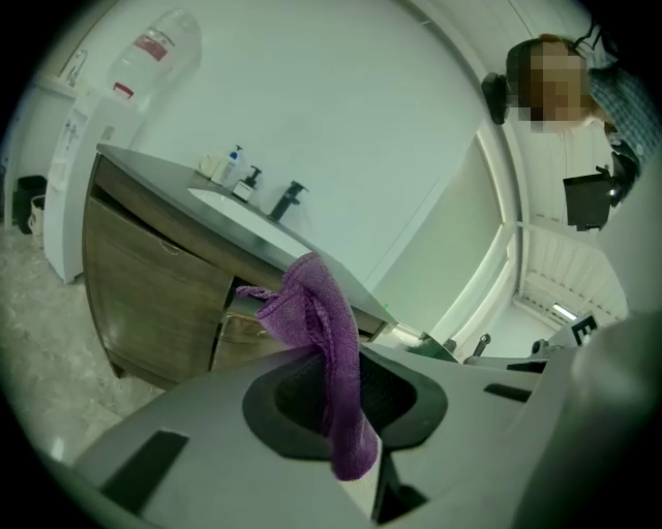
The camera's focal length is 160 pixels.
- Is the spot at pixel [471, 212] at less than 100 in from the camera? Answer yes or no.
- Yes.
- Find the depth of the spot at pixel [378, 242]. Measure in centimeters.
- ~87.7 cm.
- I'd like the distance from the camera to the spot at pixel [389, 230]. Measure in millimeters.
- ~874 mm.
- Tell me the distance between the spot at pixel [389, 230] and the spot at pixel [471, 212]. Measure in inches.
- ~49.1 in.
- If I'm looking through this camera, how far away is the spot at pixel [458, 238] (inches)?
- ~54.0 in.
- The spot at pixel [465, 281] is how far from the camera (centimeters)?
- ~175.4 cm.
